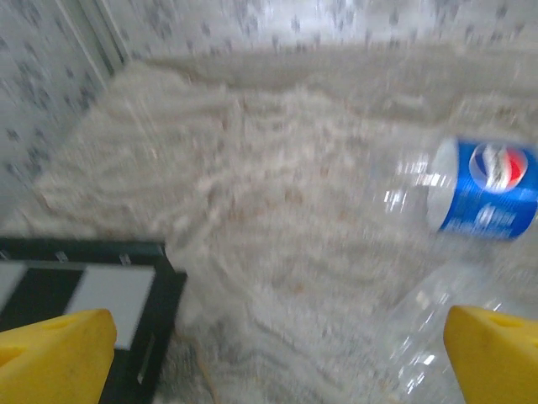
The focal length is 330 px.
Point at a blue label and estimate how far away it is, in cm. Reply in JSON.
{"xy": [493, 205], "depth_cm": 17.4}
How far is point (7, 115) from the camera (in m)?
0.32
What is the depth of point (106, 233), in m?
0.25
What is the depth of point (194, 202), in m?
0.26
